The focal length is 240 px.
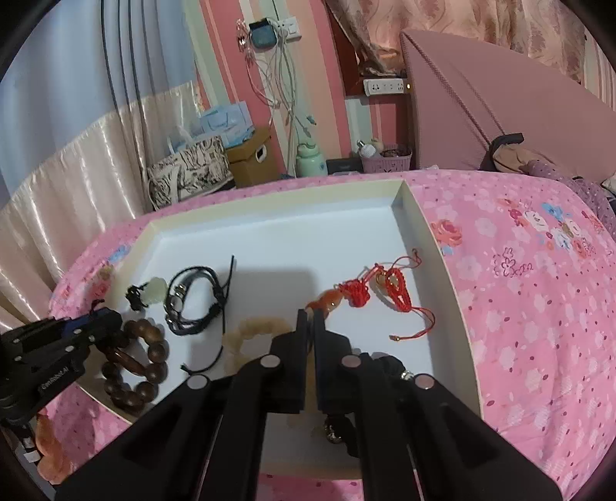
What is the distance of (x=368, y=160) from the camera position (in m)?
0.81

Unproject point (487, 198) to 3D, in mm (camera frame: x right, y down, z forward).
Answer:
(211, -65, 215)

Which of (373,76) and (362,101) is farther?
(362,101)

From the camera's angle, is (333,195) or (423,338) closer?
(423,338)

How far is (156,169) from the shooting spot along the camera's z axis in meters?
0.53

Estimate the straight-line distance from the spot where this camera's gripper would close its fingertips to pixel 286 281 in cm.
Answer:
7.7

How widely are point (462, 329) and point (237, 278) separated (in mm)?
189

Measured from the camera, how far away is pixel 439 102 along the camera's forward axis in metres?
0.58

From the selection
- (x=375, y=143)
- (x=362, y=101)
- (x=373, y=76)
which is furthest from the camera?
(x=375, y=143)

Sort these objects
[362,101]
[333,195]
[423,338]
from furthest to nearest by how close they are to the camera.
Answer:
[362,101] → [333,195] → [423,338]

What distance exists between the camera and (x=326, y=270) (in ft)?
0.67

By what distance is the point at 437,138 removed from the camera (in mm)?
656

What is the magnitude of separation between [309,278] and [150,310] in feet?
0.57

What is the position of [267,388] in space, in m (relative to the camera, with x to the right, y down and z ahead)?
(-0.013, 0.044, 0.067)

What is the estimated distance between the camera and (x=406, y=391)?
64mm

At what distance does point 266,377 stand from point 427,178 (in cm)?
28.8

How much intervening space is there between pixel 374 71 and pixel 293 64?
0.29 m

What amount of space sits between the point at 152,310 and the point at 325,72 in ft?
2.87

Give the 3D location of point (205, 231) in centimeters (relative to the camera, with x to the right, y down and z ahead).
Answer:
(-13.0, -2.8, 28.1)

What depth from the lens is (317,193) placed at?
242 millimetres

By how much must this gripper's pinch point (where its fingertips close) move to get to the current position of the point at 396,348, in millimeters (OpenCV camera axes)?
(59, 28, 15)

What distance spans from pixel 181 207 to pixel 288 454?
0.37 m

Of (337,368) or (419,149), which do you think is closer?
(337,368)

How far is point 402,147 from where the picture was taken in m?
0.82

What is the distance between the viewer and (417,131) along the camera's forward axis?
0.67 m

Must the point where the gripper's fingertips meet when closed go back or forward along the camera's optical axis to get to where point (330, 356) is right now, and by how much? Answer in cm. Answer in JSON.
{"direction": "back", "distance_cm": 4.6}

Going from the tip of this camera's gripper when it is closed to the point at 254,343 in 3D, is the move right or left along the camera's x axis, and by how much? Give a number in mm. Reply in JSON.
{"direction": "left", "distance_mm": 40}
